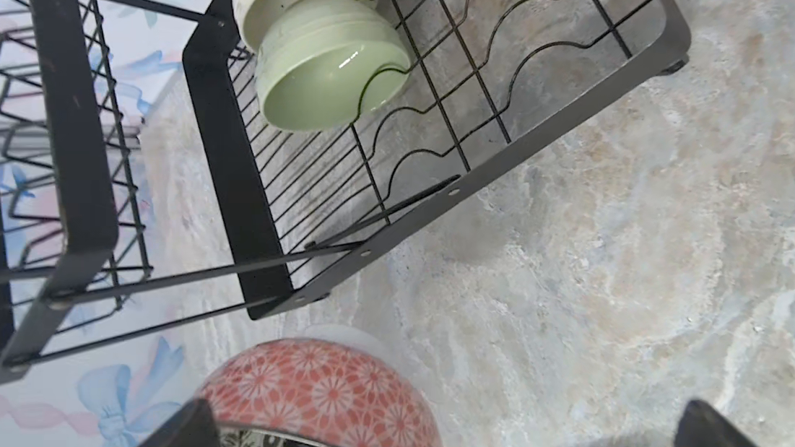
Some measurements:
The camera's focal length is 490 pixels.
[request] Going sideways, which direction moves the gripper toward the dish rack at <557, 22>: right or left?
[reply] Right.
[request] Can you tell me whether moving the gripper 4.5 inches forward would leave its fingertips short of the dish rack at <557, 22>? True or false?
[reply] True.
